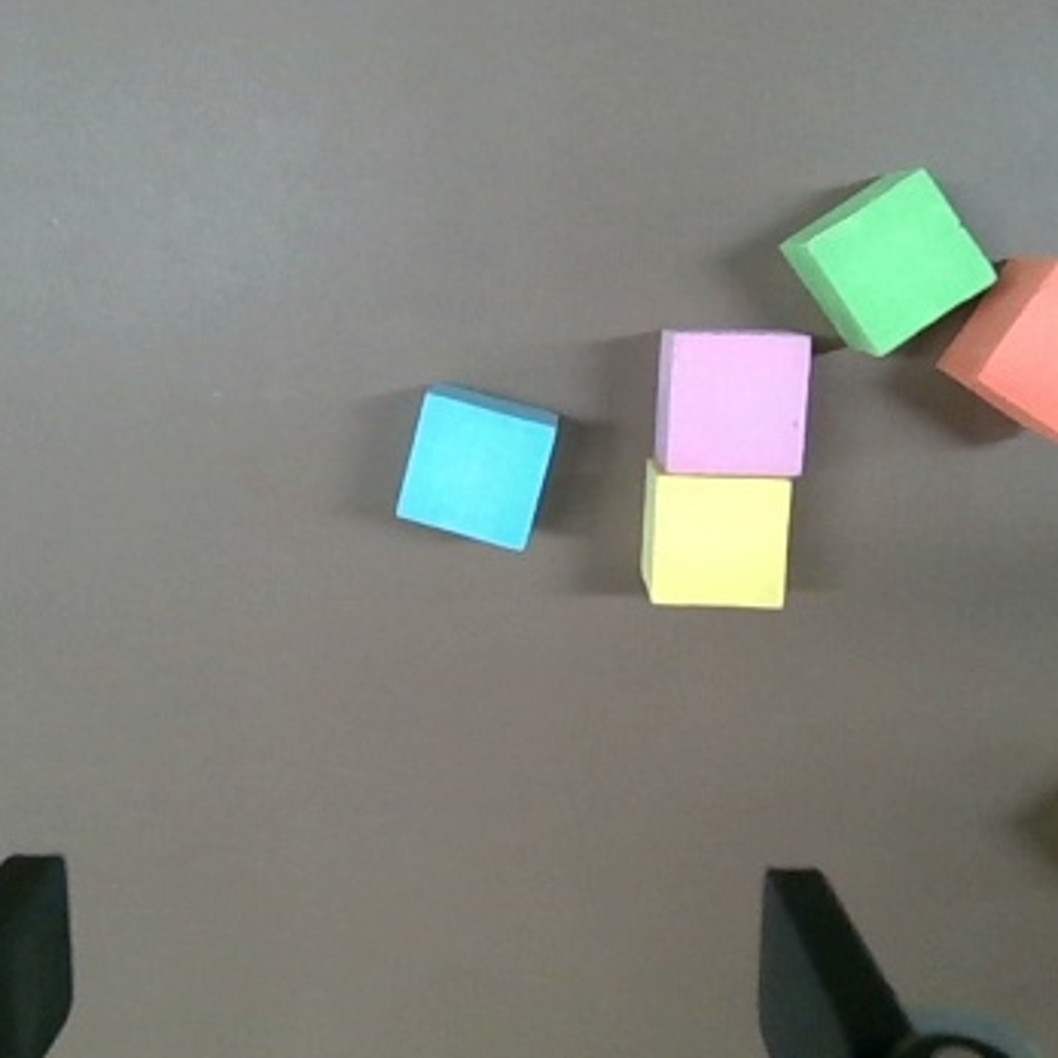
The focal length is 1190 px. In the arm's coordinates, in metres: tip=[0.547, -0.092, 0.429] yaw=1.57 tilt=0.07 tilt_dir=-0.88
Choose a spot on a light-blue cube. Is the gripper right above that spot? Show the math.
Light-blue cube: pixel (477, 461)
Where the gripper would land: (516, 507)
Gap right in the picture ≈ -0.018 m
Gap up in the picture ≈ 0.022 m
Picture right, in the arm's axes = (cos(yaw), sin(yaw)) = (cos(1.57), sin(1.57)) = (0.001, 1.000)
Picture up, in the arm's axes = (-sin(yaw), cos(yaw)) = (-1.000, 0.001)
Move = gap right * picture right + gap up * picture up = -0.018 * (0.001, 1.000) + 0.022 * (-1.000, 0.001) = (-0.022, -0.018) m
New position = tip + move = (0.547, -0.092) + (-0.022, -0.018) = (0.525, -0.110) m
Distance to move = sqrt((-0.022)^2 + (-0.018)^2) = 0.028 m
Lined up (within 0.02 m)? 0.028 >= 0.02, so no
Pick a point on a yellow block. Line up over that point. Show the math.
Yellow block: pixel (714, 532)
Where the gripper would land: (516, 507)
Gap right in the picture ≈ 0.088 m
Gap up in the picture ≈ -0.011 m
Picture right, in the arm's axes = (cos(yaw), sin(yaw)) = (cos(1.57), sin(1.57)) = (0.001, 1.000)
Picture up, in the arm's axes = (-sin(yaw), cos(yaw)) = (-1.000, 0.001)
Move = gap right * picture right + gap up * picture up = 0.088 * (0.001, 1.000) + (-0.011) * (-1.000, 0.001) = (0.011, 0.088) m
New position = tip + move = (0.547, -0.092) + (0.011, 0.088) = (0.558, -0.004) m
Distance to move = sqrt(0.011^2 + 0.088^2) = 0.089 m
Lined up before the move (within 0.02 m)? 0.089 >= 0.02, so no
